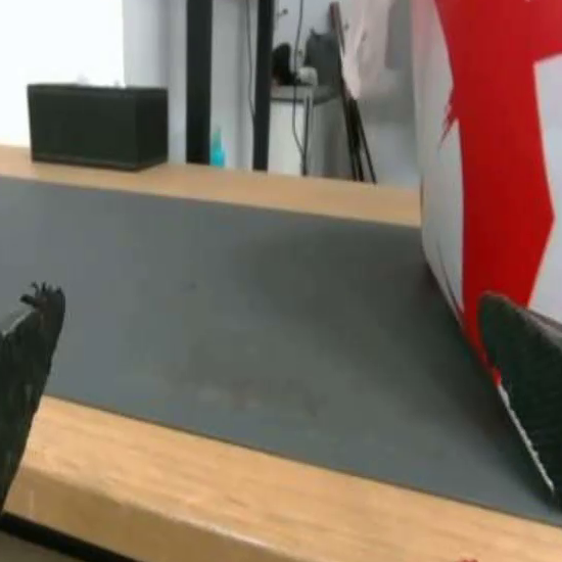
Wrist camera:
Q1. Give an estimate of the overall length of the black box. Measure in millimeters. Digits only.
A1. 228

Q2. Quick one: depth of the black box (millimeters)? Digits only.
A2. 804

